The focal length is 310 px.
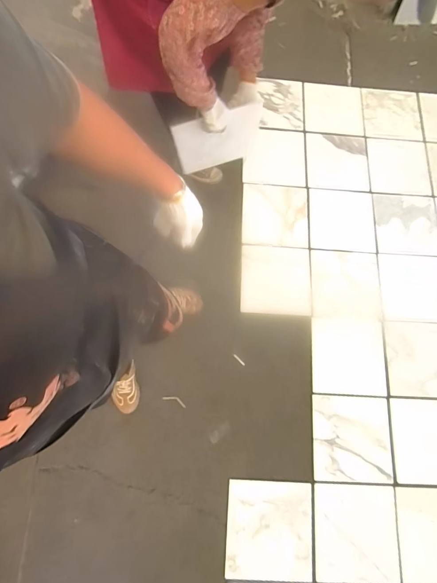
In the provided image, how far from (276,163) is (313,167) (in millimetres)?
173

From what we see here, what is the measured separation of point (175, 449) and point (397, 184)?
1.50 m

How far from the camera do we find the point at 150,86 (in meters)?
0.93

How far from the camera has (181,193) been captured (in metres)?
0.51

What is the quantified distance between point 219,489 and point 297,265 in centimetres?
92.6

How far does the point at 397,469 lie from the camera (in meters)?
1.15

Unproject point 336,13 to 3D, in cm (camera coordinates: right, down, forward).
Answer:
(59.4, -139.9, 157.6)

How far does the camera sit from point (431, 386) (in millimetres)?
1236

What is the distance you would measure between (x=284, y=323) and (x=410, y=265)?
61.5 cm

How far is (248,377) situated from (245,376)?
0.01 meters

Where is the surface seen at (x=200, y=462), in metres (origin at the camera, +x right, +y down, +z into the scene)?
(-0.066, 0.650, 1.189)

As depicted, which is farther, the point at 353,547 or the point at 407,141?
the point at 407,141

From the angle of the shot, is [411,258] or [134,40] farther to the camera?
[411,258]

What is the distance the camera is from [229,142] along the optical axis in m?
1.12

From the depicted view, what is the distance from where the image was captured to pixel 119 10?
735 millimetres

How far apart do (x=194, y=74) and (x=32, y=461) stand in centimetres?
140.8

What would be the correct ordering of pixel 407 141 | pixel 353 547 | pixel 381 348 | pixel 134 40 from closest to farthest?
pixel 134 40 < pixel 353 547 < pixel 381 348 < pixel 407 141

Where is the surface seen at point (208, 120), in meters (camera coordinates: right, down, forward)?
(-0.029, -0.502, 0.919)

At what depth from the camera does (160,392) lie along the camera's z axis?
1.29m

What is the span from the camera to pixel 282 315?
4.340 ft

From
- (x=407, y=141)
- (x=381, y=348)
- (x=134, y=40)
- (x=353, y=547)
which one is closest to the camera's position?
(x=134, y=40)

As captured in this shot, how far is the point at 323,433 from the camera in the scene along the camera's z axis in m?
1.18

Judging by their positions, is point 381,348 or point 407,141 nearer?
point 381,348
